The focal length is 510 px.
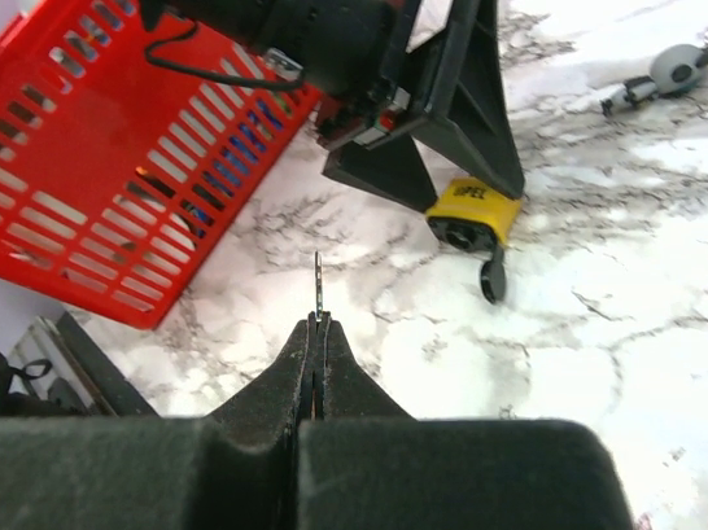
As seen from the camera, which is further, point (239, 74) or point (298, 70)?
point (239, 74)

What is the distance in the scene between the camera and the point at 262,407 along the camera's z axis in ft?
0.28

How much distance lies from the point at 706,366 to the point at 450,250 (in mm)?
151

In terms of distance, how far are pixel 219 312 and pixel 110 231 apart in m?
0.12

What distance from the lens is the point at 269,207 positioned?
0.49 m

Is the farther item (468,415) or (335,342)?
(468,415)

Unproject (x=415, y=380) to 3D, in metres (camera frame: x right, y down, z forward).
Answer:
(0.035, 0.066, 0.291)

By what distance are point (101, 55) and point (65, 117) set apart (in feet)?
0.18

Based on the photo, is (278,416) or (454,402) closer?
(278,416)

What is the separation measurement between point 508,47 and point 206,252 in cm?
32.3

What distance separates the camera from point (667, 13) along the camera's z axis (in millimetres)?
327

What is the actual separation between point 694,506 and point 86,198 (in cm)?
42.5

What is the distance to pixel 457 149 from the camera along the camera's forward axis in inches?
9.65

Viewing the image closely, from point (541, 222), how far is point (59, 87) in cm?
34.7

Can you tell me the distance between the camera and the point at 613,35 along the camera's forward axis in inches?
13.49

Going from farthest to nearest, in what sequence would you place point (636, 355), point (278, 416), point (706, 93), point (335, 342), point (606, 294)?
1. point (706, 93)
2. point (606, 294)
3. point (636, 355)
4. point (335, 342)
5. point (278, 416)

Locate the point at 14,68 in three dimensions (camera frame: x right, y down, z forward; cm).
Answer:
(-22.9, -13.3, 33.5)

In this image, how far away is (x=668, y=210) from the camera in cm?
25.7

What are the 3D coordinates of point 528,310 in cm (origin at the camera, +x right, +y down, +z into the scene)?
(9.3, 2.4, 27.3)

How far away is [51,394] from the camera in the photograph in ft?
1.74

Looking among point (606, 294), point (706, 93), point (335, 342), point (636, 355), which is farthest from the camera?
point (706, 93)

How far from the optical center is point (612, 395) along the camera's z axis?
0.747ft

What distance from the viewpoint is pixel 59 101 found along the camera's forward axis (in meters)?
0.37
